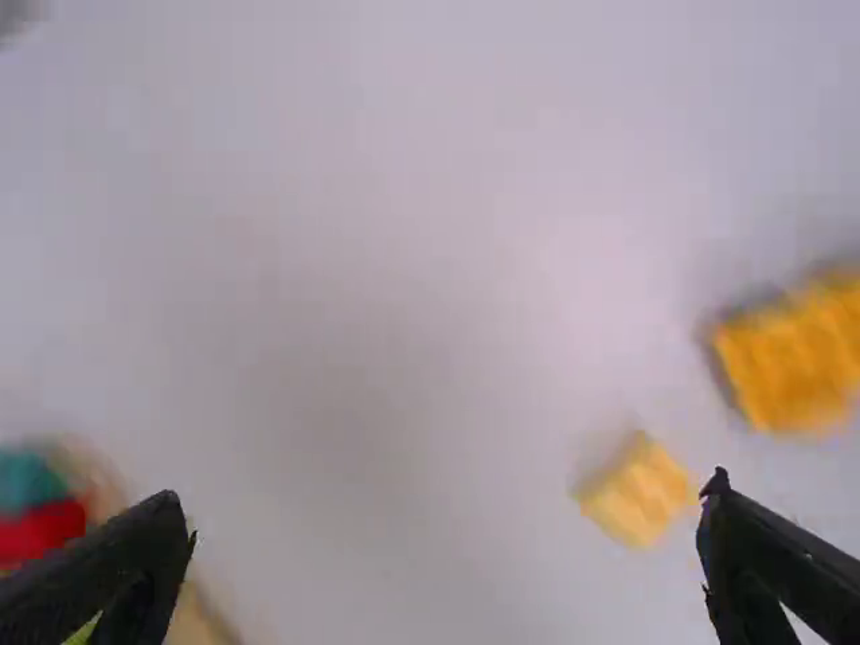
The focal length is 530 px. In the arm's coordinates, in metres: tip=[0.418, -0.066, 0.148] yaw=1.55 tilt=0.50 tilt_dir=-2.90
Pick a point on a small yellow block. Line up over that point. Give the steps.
Small yellow block: pixel (637, 496)
Where the gripper would land: (491, 402)
Gap right in the picture: about 0.073 m
Gap up in the picture: about -0.047 m
Picture right, in the arm's axes = (cos(yaw), sin(yaw)) = (cos(1.55), sin(1.55)) = (0.021, 1.000)
Picture up, in the arm's axes = (-sin(yaw), cos(yaw)) = (-1.000, 0.021)
Move = gap right * picture right + gap up * picture up = 0.073 * (0.021, 1.000) + (-0.047) * (-1.000, 0.021) = (0.049, 0.072) m
New position = tip + move = (0.418, -0.066) + (0.049, 0.072) = (0.467, 0.006) m
Length of the move = sqrt(0.049^2 + 0.072^2) = 0.087 m
Lined up already (within 0.02 m)? 0.087 >= 0.02, so no
